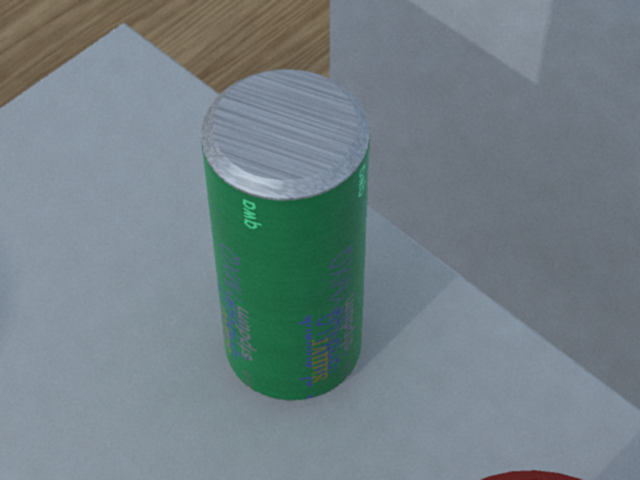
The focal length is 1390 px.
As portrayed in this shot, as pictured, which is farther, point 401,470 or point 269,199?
point 401,470

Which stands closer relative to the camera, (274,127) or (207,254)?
(274,127)

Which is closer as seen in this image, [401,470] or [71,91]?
[401,470]

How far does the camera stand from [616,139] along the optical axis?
68.5 cm

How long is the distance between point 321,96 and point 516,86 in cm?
29.8

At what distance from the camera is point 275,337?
19.17 inches

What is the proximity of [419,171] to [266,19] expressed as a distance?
3.429 ft

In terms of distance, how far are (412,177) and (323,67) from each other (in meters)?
0.964

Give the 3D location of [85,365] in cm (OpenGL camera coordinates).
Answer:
(-9.1, -4.9, -53.8)

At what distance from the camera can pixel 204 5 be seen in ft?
6.106

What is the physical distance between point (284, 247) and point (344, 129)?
43mm

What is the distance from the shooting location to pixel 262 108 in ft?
1.434

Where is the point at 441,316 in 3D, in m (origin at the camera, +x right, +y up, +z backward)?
(0.048, -0.030, -0.550)

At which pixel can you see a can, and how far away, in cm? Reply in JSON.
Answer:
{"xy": [288, 229], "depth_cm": 43.4}

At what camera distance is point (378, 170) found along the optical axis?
2.870ft

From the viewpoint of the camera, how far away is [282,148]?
427 millimetres

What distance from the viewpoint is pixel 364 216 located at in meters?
0.461

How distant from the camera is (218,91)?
1.771 meters
